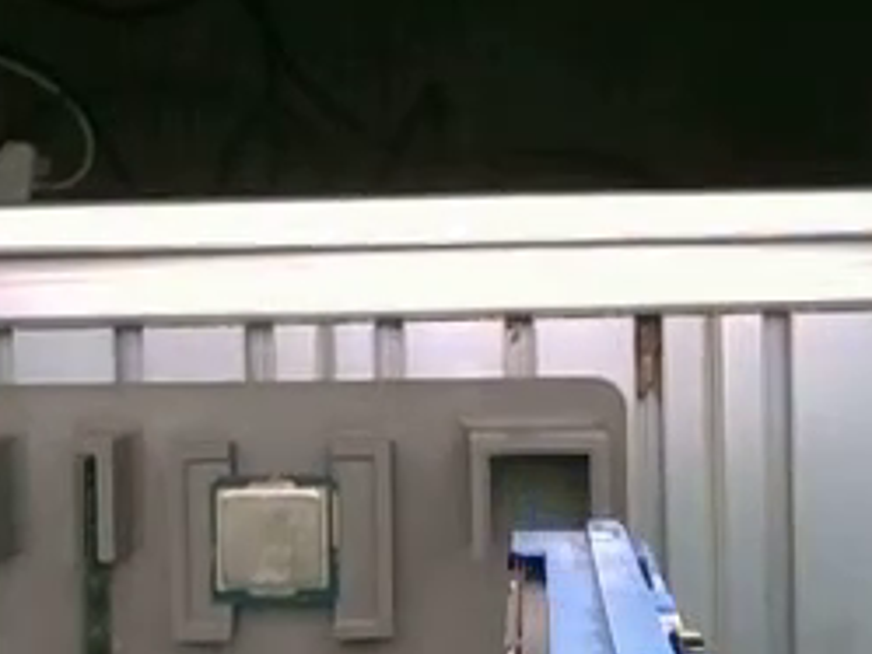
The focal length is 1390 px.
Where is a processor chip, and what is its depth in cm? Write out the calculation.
Pixel: (274, 526)
Edges: (274, 480), (274, 603)
Apparent size = 603 - 480 = 123 px
Physical size ≈ 3.6 cm
Distance = focal length · physical size / apparent size = 1390 · 3.6 / 123 = 40.7 cm
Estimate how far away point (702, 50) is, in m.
1.278
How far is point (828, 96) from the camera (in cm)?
128.4
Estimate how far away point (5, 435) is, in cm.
41.1
